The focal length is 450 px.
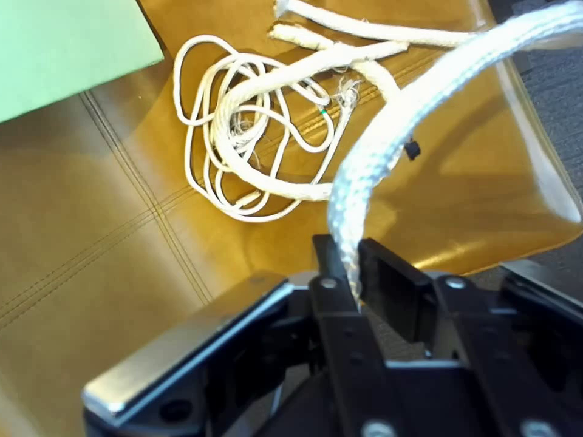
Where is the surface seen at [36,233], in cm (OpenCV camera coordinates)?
(-22.1, 1.3, 37.8)

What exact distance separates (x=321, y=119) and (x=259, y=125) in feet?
0.22

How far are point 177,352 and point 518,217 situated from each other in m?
0.46

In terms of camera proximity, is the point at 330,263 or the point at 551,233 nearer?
the point at 330,263

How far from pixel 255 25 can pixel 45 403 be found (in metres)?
0.39

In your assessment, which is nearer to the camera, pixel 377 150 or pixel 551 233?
pixel 377 150

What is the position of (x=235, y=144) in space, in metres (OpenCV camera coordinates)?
(-0.061, -0.082, 0.485)

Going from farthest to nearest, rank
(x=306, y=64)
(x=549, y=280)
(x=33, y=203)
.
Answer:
1. (x=306, y=64)
2. (x=33, y=203)
3. (x=549, y=280)

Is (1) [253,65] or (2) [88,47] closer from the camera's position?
(2) [88,47]

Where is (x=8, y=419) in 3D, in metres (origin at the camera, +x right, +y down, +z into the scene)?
(-0.209, 0.148, 0.321)

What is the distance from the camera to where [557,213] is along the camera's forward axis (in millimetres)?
460

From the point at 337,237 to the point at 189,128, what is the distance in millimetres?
368

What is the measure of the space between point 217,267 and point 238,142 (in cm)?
15.2

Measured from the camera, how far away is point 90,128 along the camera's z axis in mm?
455

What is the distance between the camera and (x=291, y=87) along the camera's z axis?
46.4 cm

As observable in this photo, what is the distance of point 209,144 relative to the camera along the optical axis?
490mm

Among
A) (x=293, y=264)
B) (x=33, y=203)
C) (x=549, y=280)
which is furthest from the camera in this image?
(x=293, y=264)

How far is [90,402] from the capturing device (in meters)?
0.08

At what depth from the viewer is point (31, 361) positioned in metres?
0.34

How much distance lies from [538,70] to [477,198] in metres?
0.79

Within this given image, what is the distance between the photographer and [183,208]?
51.3 cm

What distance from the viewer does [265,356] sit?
117 mm

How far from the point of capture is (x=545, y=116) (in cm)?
111.2
